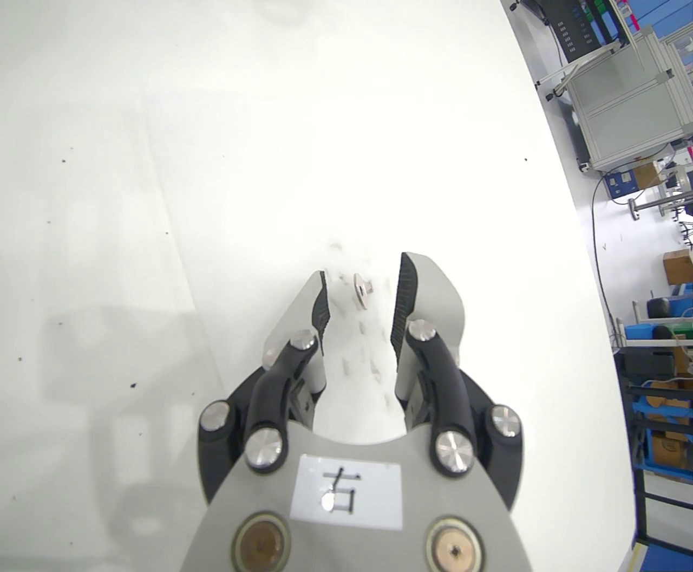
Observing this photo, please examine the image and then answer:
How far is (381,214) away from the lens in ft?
0.540

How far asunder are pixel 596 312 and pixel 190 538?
16.72 inches

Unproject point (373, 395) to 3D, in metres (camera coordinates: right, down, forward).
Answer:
(0.014, 0.068, 0.143)

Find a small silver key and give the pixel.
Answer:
(362, 290)

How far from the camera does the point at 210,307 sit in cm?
11.4

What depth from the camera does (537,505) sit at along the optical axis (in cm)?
19.9

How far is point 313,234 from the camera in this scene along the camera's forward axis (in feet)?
0.464

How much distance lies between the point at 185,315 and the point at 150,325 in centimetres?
1.3

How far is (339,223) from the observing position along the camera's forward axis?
0.491 ft

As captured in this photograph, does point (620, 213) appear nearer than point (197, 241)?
No

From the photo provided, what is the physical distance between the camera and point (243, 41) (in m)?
0.142

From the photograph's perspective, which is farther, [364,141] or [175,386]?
[364,141]

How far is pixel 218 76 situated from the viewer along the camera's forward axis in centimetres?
13.2

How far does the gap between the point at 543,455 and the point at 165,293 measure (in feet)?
1.003

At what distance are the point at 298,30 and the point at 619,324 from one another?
312.3cm

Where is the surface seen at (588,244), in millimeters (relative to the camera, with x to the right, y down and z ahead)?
(2041, -244, 2111)

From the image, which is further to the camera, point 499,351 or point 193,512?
point 499,351

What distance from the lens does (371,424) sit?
0.140m
